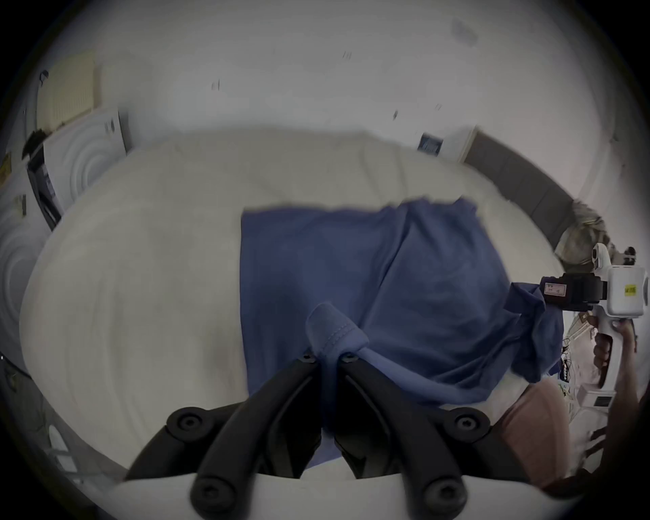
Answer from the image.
[request] Camera distance of the spot at pixel x=236, y=105? Use m. Tell me briefly.
[reply] The depth is 0.702 m.
[request] Tell me the distance from the viewpoint to the spot at pixel x=464, y=196. Use m. Tell me briefly.
[reply] Estimated at 0.462 m.
[request] Is the spot at pixel x=330, y=100 more in the foreground than the spot at pixel x=397, y=181?
[reply] No
[request] Camera-to-spot at pixel x=242, y=161 range? Use m. Tell me briefly.
[reply] Around 0.369 m.
[request] From the camera's point of view, is the spot at pixel x=438, y=340 more than 0.13 m away?
[reply] Yes
